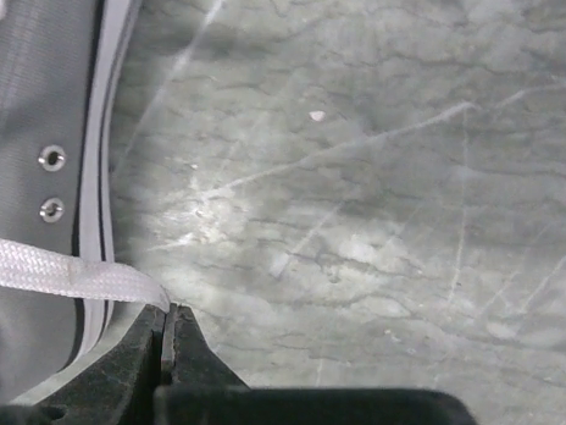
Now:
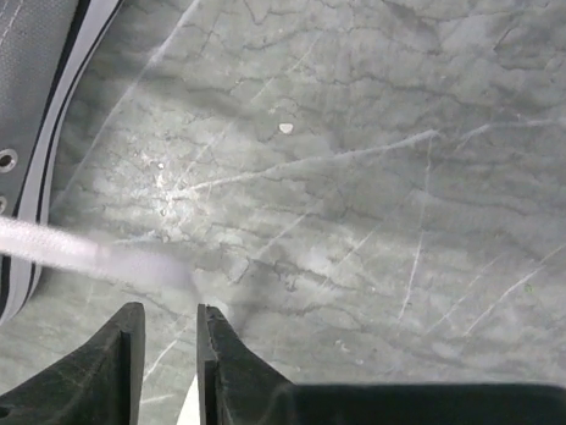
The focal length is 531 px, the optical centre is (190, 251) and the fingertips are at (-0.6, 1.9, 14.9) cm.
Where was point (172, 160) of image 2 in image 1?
[205, 160]
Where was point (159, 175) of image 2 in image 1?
[193, 176]
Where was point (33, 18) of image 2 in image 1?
[55, 5]
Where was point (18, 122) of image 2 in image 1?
[61, 115]
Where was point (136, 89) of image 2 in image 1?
[165, 93]
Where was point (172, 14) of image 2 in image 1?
[197, 15]
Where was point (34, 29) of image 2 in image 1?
[58, 16]
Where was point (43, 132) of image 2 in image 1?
[89, 131]
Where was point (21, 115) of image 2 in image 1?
[62, 107]
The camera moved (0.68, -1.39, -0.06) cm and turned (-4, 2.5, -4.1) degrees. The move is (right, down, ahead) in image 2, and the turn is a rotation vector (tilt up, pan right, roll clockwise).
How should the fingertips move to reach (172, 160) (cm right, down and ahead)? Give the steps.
In image 1: (205, 160)
Lens distortion: small
Without the rotation = (205, 160) rotated by (4, -2.5, 4.1) degrees = (190, 122)
Shift in y = 122 − 160 = -38 px
Pixels from centre = 122 − 251 = -129 px
Depth = (focal length × move down − pixels from centre × move ahead) / shift = (531 × (-1.39) − (-129) × (-0.06)) / (-38) = (-738.09 − 7.74) / (-38) = -745.83 / (-38) = 19.6 cm
Right of the camera = (x − centre x) × depth / focal length = (172 − 190) × 19.6 / 531 = -0.7 cm
Down from the camera = (y − centre y) × depth / focal length = (160 − 251) × 19.6 / 531 = -3.4 cm
Offset = (right, down, depth) − fingertips = (-0.7, -3.4, 19.6) − (-0.6, 1.9, 14.9) = (-0.1, -5.3, 4.7) cm
Between the fingers? no
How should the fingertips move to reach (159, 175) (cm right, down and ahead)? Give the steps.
In image 1: (193, 176)
Lens distortion: small
Without the rotation = (193, 176) rotated by (4, -2.5, 4.1) degrees = (176, 137)
Shift in y = 137 − 175 = -38 px
Pixels from centre = 137 − 251 = -114 px
Depth = (focal length × move down − pixels from centre × move ahead) / shift = (531 × (-1.39) − (-114) × (-0.06)) / (-38) = (-738.09 − 6.84) / (-38) = -744.93 / (-38) = 19.6 cm
Right of the camera = (x − centre x) × depth / focal length = (159 − 190) × 19.6 / 531 = -1.1 cm
Down from the camera = (y − centre y) × depth / focal length = (175 − 251) × 19.6 / 531 = -2.8 cm
Offset = (right, down, depth) − fingertips = (-1.1, -2.8, 19.6) − (-0.6, 1.9, 14.9) = (-0.5, -4.7, 4.7) cm
Between the fingers? no
